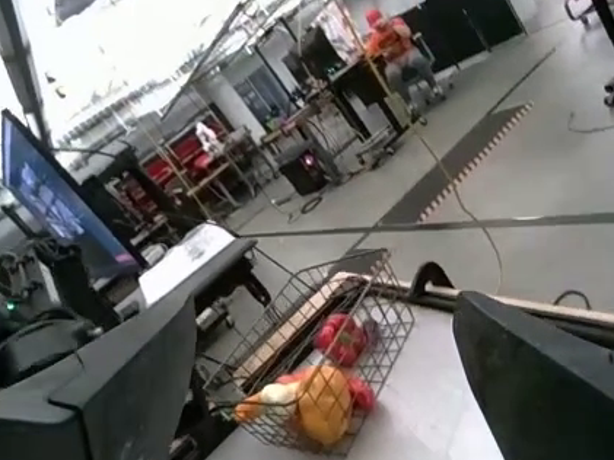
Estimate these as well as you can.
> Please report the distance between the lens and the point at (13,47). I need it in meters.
2.930 meters
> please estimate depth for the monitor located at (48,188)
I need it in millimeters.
1151 millimeters
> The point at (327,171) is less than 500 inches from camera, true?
yep
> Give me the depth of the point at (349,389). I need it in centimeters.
61.7 centimeters
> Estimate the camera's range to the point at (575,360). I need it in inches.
2.9 inches
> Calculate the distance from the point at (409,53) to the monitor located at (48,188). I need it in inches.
195.6 inches
